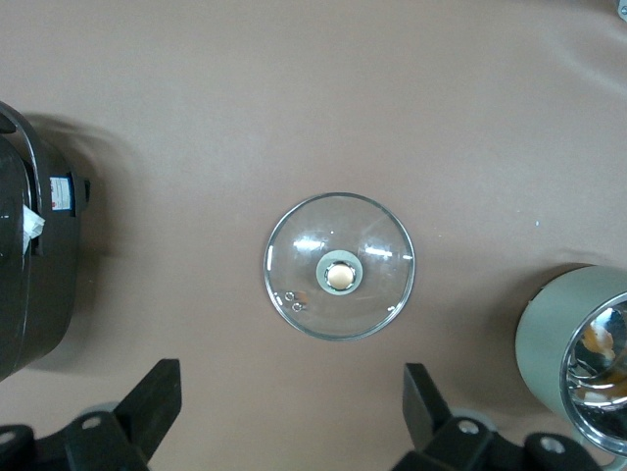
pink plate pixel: no pink plate in view
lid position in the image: x=339, y=266
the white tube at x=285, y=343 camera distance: can't see any white tube
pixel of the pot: x=559, y=335
